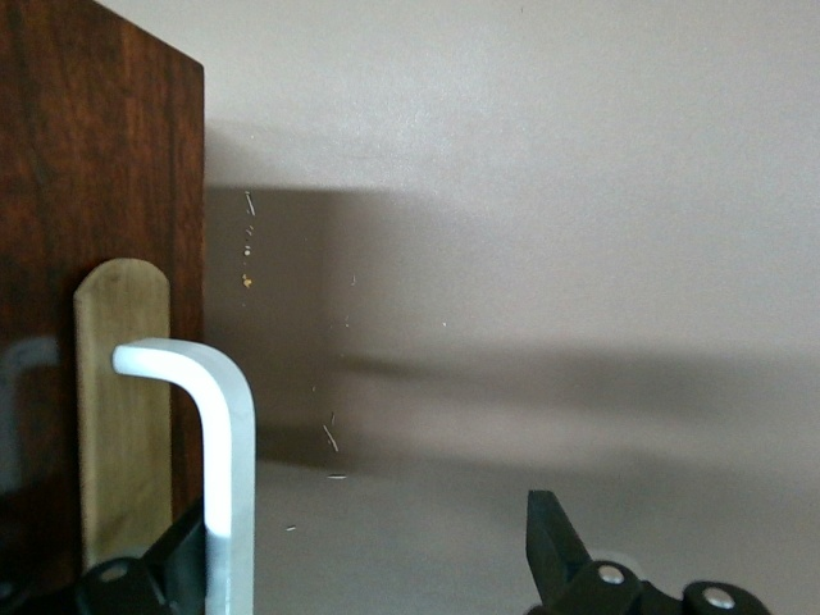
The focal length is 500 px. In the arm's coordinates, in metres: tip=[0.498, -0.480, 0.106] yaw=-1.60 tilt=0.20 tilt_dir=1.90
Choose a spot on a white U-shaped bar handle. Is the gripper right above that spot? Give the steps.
White U-shaped bar handle: at (218, 387)
Where the gripper would land: (433, 395)
Offset right in the picture ≈ -0.029 m
Offset up in the picture ≈ 0.051 m
Picture right, in the arm's axes = (cos(yaw), sin(yaw)) = (cos(-1.60), sin(-1.60)) = (-0.029, -1.000)
Picture up, in the arm's axes = (-sin(yaw), cos(yaw)) = (1.000, -0.029)
Move = offset right · picture right + offset up · picture up = -0.029 · (-0.029, -1.000) + 0.051 · (1.000, -0.029) = (0.052, 0.028) m
New position = tip + move = (0.498, -0.480) + (0.052, 0.028) = (0.550, -0.452) m
Distance to move = √(0.052² + 0.028²) = 0.059 m
Lined up (within 0.02 m)? 0.059 ≥ 0.02, so no
